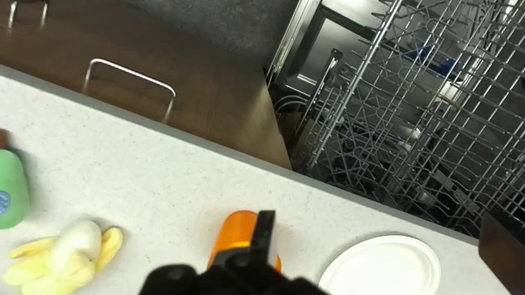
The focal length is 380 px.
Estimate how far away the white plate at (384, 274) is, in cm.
54.9
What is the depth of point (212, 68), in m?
0.82
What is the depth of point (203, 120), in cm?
53.4
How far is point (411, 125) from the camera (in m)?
0.80
